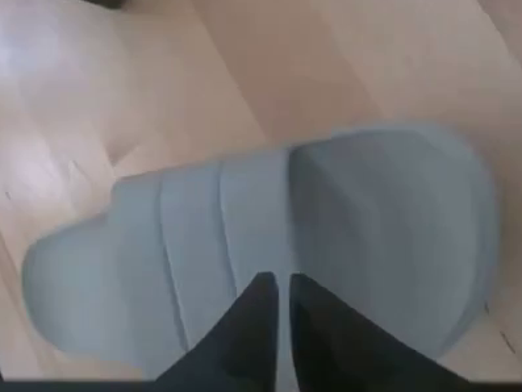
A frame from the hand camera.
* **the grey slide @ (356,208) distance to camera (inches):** 5.7
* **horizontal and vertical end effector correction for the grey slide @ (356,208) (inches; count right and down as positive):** [+1.1, -0.4]
